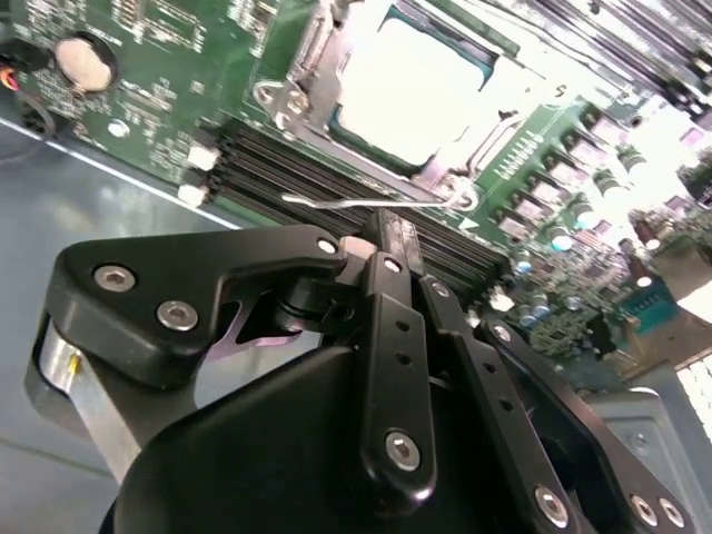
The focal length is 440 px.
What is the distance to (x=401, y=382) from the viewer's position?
78 millimetres

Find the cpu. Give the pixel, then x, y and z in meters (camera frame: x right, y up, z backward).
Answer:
[411, 88], at (0.020, 0.062, -0.157)

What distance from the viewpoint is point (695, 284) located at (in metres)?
0.18

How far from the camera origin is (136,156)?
0.20 metres

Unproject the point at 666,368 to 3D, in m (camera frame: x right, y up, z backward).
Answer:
(0.144, -0.049, -0.201)

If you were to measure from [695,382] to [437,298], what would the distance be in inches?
5.72

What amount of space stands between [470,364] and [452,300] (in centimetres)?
3.5

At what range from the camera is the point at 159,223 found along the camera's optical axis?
193 millimetres

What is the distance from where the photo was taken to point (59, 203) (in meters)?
0.18

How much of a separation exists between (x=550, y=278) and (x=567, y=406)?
128mm

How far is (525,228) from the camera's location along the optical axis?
0.647ft

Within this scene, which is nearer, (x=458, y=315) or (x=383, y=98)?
(x=458, y=315)

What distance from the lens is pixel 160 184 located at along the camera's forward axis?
8.07 inches

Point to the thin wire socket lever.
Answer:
(356, 204)

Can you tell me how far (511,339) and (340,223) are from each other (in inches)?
4.23

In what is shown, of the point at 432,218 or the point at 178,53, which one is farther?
the point at 432,218

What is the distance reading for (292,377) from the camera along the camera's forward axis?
7.8cm

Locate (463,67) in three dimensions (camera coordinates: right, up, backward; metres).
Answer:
(0.037, 0.067, -0.151)
